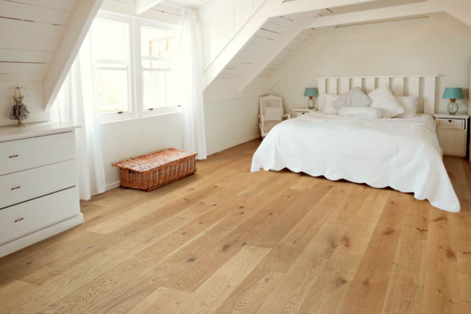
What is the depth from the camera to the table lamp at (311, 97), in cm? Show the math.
Edges: (310, 87), (310, 109)
Physical size parallel to the image plane: about 37.7 cm
Size in the image = 109 - 87 = 22 px
Focal length: about 380 px
Depth = focal length * physical size / size in the image = 380 * 37.7 / 22 = 651.2 cm
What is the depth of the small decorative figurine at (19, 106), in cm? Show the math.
Edges: (21, 88), (16, 122)
Physical size parallel to the image plane: about 26.8 cm
Size in the image = sqrt((21 - 16)^2 + (122 - 88)^2) = 34 px
Depth = focal length * physical size / size in the image = 380 * 26.8 / 34 = 299.5 cm
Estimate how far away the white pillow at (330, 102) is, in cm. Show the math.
Edges: (332, 94), (330, 114)
Physical size parallel to the image plane: about 32.2 cm
Size in the image = sqrt((332 - 330)^2 + (114 - 94)^2) = 20 px
Depth = focal length * physical size / size in the image = 380 * 32.2 / 20 = 611.8 cm
